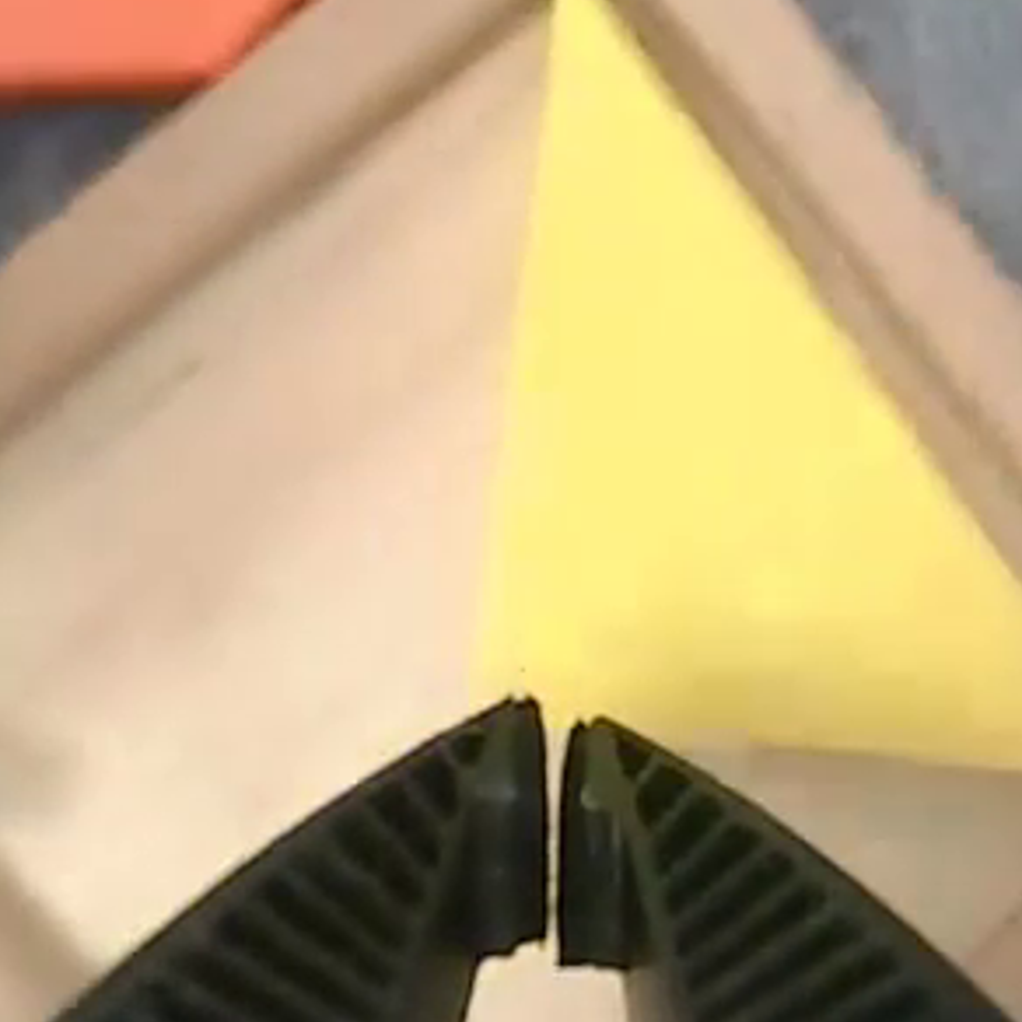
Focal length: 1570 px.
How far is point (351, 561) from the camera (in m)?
0.153
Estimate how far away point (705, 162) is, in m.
0.152
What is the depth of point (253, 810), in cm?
15.3
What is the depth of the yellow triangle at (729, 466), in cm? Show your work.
Actual span ≈ 4.7 cm
Opposite edges: (476, 647), (867, 369)
Apparent span = √((867 - 476)² + (647 - 369)²) = 480 px
Distance from the camera = focal length × actual span / apparent span = 1570 × 4.7 / 480 = 15.4 cm
